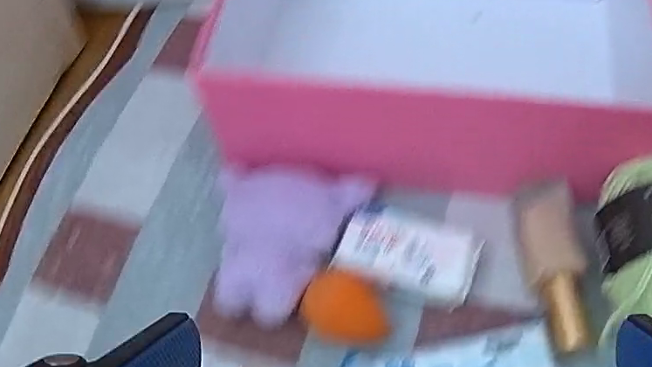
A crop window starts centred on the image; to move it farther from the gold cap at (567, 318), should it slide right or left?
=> left
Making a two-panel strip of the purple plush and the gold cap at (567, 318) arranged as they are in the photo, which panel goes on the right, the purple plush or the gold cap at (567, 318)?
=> the gold cap
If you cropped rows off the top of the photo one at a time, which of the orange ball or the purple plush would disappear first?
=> the purple plush
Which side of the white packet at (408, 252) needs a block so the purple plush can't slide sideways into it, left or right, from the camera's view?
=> left
